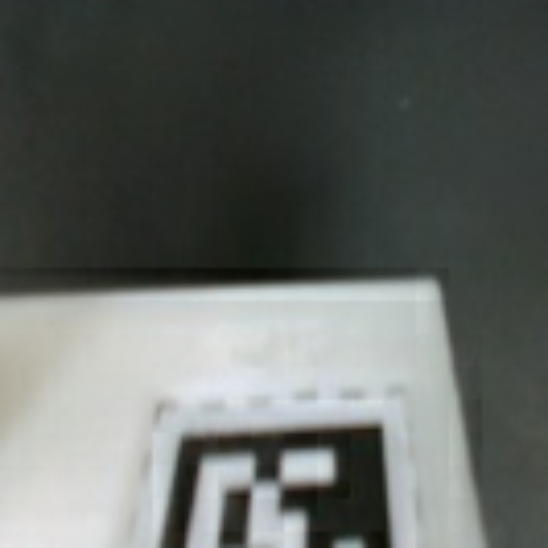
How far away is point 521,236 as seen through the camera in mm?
134

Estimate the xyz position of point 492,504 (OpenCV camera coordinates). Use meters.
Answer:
(0.050, 0.030, 0.146)

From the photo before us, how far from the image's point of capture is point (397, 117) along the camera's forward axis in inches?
5.18

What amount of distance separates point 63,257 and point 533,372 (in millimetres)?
102

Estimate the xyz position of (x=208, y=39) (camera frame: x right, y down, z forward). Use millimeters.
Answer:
(-13, -26, 132)

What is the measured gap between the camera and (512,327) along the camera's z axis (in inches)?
5.42

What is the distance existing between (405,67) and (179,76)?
4.6 centimetres

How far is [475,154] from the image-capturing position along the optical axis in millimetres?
132

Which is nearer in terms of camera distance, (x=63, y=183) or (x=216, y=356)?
(x=216, y=356)

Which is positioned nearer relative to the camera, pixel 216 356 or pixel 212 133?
pixel 216 356

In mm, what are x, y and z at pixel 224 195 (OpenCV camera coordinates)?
(-10, -9, 138)

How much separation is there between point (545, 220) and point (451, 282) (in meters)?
0.021

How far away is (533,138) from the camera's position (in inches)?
5.11

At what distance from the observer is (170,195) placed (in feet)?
0.455

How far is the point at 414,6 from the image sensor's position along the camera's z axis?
12.7 cm

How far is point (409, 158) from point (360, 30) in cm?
1.8

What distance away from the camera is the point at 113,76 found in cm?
13.5

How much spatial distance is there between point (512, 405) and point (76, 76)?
0.100m

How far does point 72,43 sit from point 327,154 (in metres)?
0.052

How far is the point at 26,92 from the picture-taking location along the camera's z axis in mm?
137

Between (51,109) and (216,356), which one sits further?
(51,109)
